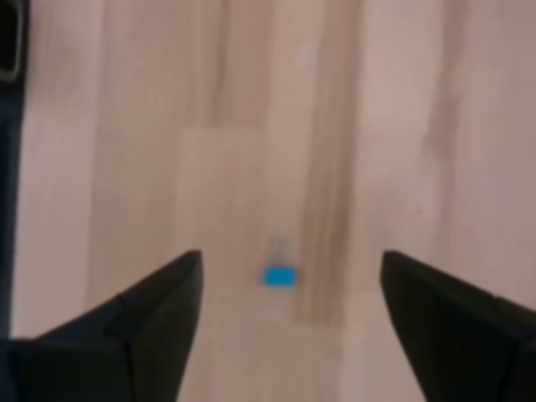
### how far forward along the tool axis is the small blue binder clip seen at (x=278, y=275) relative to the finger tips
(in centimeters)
6.8 cm or so.

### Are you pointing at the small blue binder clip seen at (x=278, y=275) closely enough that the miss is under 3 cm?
no

